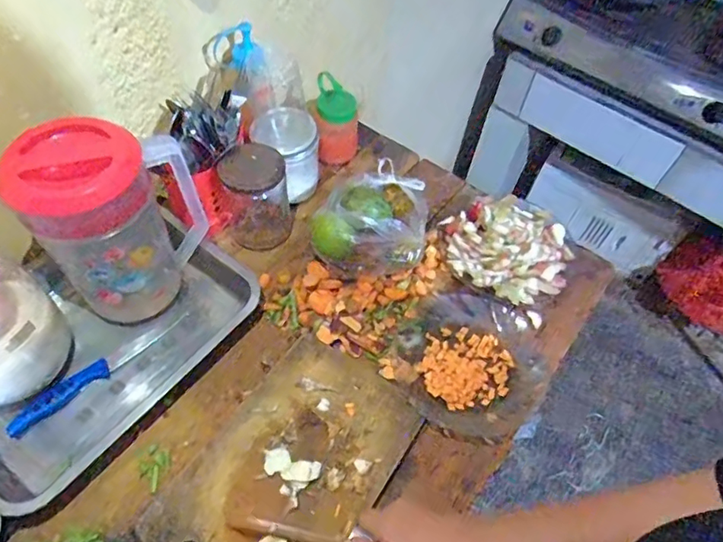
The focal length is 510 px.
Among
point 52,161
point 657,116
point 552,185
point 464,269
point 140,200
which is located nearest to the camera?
point 52,161

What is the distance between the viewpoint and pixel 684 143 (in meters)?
1.20

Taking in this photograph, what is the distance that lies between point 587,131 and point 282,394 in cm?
117.0

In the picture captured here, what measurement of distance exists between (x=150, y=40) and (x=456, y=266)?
47.8cm

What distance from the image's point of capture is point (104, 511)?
516 mm

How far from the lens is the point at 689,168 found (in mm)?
1249

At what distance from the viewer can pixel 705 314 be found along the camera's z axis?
1.50 m

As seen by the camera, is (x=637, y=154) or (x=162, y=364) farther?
(x=637, y=154)

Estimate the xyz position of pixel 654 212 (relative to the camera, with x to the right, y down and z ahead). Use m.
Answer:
(0.889, -0.176, 1.555)

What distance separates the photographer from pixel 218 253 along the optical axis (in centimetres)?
66.9

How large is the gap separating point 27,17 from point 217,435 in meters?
0.48

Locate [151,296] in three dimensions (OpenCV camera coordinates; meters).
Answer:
(-0.253, 0.031, 0.619)

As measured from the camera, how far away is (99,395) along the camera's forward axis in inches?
23.47

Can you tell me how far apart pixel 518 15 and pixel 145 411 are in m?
1.29

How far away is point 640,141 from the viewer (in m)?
1.28

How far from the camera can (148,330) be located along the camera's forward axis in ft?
2.11

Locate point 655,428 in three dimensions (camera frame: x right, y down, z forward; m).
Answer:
(0.804, 0.431, 1.402)

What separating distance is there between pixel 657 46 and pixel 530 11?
323 mm

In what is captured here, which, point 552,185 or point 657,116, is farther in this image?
point 552,185

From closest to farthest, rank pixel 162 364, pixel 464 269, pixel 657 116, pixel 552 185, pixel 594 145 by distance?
1. pixel 162 364
2. pixel 464 269
3. pixel 657 116
4. pixel 594 145
5. pixel 552 185

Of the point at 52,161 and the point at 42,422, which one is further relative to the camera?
the point at 42,422

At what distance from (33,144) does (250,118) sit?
0.981 ft

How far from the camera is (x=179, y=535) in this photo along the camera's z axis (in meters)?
0.50
